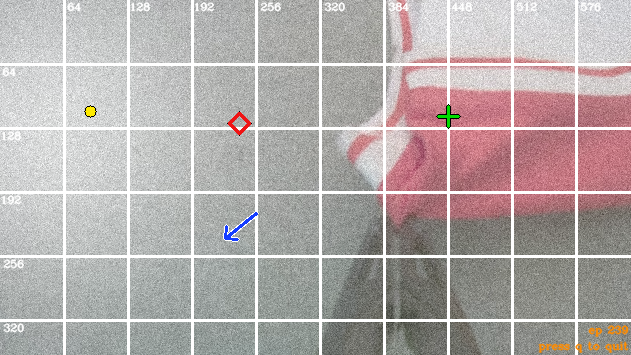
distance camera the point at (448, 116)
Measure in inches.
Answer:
4.6 inches
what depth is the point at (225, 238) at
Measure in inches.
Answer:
4.7 inches
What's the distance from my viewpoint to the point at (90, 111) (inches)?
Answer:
5.2 inches
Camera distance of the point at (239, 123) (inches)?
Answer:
5.2 inches
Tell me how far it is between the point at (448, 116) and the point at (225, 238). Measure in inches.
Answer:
2.9 inches
